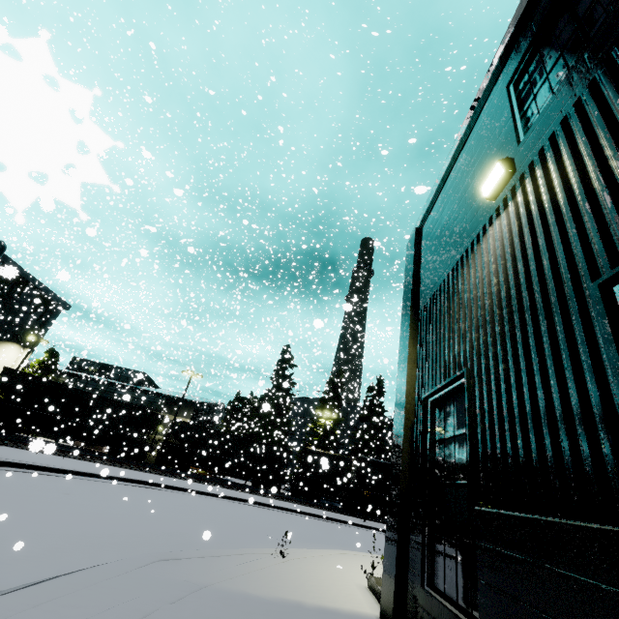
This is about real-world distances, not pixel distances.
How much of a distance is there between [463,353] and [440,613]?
298cm

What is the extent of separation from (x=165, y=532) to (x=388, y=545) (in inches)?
242

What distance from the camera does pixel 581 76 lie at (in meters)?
2.95

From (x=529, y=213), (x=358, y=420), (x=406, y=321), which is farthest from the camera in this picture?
(x=358, y=420)

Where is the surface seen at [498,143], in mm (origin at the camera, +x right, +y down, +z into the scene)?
(2733, -2397, 4473)

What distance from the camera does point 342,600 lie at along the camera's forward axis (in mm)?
5234

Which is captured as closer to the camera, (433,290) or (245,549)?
(433,290)

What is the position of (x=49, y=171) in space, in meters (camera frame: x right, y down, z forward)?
(-0.18, -0.09, 0.21)

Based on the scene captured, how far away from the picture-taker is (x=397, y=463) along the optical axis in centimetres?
542

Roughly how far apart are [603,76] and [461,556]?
499 cm

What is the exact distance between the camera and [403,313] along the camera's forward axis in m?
7.22

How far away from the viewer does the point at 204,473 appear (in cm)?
3678

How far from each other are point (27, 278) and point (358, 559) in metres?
44.1

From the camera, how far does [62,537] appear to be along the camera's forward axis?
585 centimetres

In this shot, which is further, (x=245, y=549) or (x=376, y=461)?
(x=376, y=461)

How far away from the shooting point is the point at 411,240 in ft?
26.3

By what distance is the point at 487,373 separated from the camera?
3.52m

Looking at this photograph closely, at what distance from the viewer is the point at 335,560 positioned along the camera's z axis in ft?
26.7

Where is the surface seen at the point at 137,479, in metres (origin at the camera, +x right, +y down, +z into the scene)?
(-8.68, 8.59, 15.66)

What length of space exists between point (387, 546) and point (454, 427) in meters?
2.47

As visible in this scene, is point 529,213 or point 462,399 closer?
point 529,213

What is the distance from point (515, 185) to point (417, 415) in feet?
12.7

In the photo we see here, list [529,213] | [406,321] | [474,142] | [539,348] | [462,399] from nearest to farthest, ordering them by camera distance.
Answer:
[539,348] < [529,213] < [462,399] < [474,142] < [406,321]
